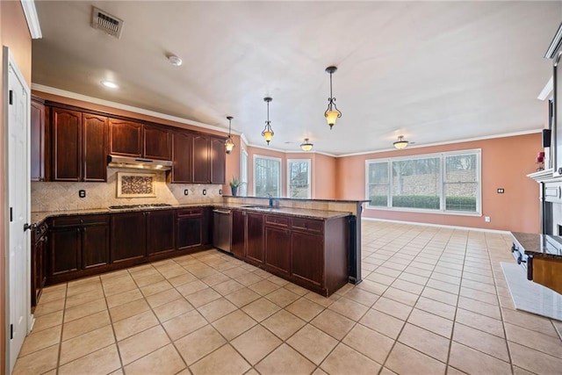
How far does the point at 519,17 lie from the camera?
1885 mm

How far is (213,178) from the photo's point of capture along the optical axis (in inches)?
189

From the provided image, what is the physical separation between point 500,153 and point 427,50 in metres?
5.46

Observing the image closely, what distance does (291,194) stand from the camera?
8.50 m

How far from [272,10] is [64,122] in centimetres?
332

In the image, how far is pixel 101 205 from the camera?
3668mm

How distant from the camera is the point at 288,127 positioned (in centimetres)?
536

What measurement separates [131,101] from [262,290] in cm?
371

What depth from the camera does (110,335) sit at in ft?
6.16

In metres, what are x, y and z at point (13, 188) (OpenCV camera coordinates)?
(-1.94, 0.01, 1.59)

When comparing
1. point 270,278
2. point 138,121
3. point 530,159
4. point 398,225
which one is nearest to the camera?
point 270,278

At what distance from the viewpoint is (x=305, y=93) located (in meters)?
3.40

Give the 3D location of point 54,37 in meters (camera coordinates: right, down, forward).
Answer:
(-2.23, -1.48, 2.16)

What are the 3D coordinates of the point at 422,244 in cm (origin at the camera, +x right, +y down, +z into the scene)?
(311, 125, 481)

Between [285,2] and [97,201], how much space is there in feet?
13.1

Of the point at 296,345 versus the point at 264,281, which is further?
the point at 264,281

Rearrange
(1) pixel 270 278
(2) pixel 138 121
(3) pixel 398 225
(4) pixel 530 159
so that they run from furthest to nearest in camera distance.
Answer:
1. (3) pixel 398 225
2. (4) pixel 530 159
3. (2) pixel 138 121
4. (1) pixel 270 278

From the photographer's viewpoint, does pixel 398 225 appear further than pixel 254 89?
Yes

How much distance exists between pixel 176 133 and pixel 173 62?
1.87 meters

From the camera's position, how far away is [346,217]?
2.92 m

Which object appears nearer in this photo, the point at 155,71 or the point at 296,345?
the point at 296,345

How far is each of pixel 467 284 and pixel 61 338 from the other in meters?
4.42

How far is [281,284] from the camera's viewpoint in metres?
2.85
